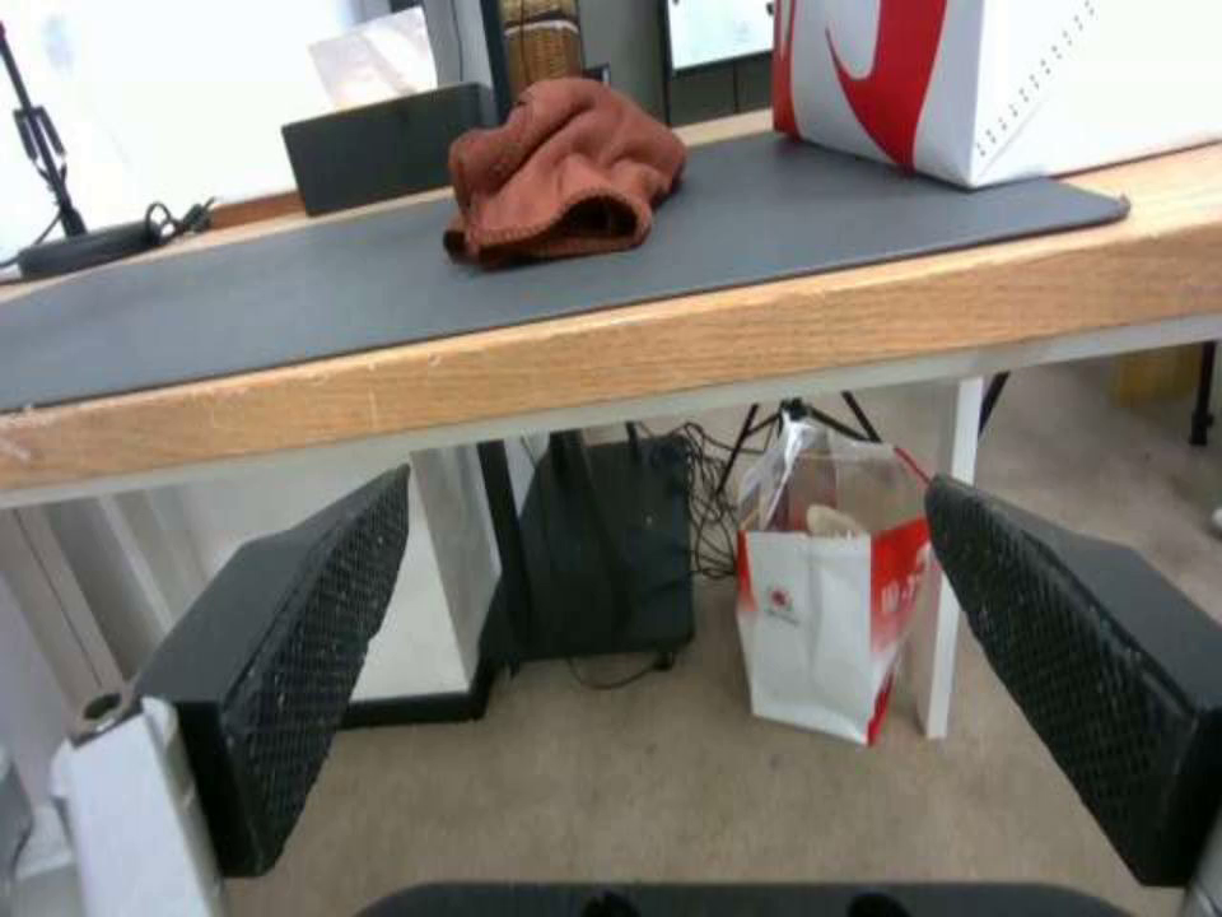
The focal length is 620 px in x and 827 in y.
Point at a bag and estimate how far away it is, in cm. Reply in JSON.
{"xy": [829, 596], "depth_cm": 94.8}
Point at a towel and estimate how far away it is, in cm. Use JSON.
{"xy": [567, 180], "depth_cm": 28.6}
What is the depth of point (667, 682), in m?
1.16
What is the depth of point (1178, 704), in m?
0.07
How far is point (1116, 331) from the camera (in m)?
0.20
